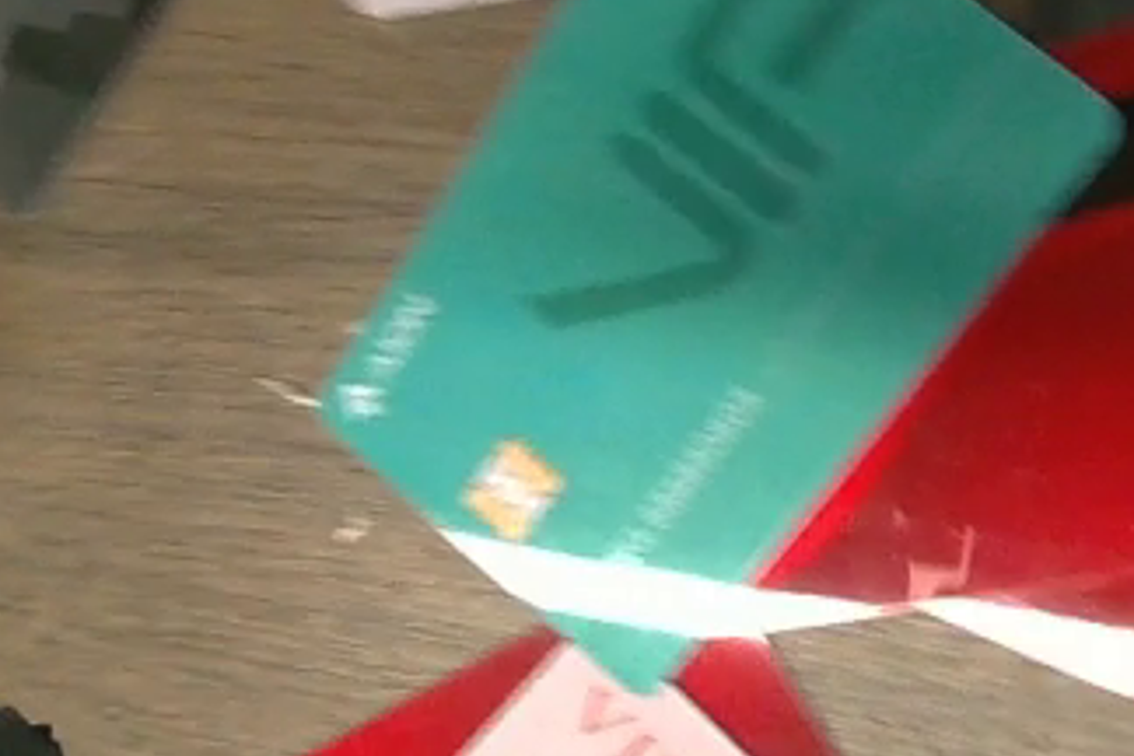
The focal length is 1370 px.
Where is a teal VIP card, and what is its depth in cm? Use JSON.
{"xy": [768, 159], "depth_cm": 14.4}
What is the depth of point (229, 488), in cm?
17.8
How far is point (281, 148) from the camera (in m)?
0.165
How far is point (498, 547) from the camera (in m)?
0.164
